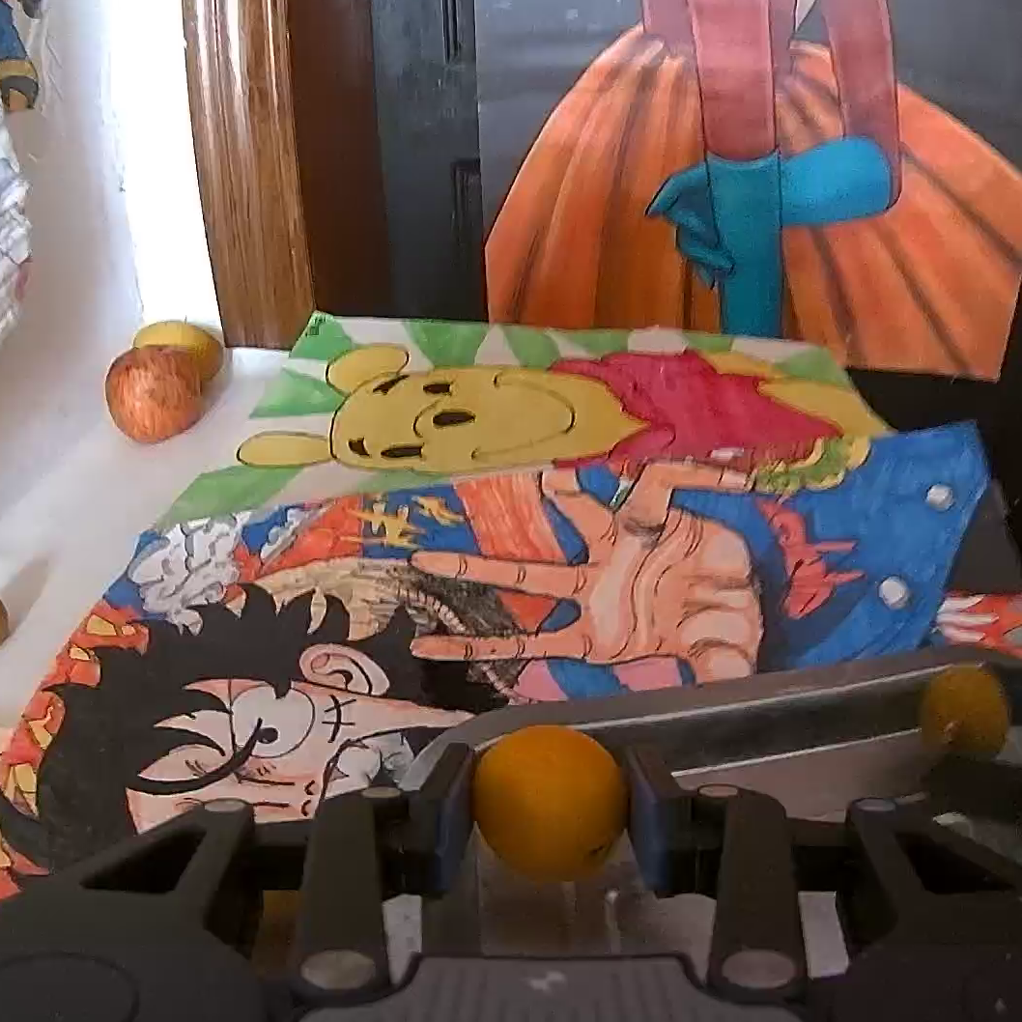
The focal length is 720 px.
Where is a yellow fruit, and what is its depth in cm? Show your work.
Location: (551, 795)
Edge pixels: (550, 725), (550, 880)
Apparent size = 880 - 725 = 155 px
Physical size ≈ 3.0 cm
Distance = focal length * physical size / apparent size = 720 * 3.0 / 155 = 13.9 cm
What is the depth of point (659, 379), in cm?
41.7
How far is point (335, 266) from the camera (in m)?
0.497
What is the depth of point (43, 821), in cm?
16.8
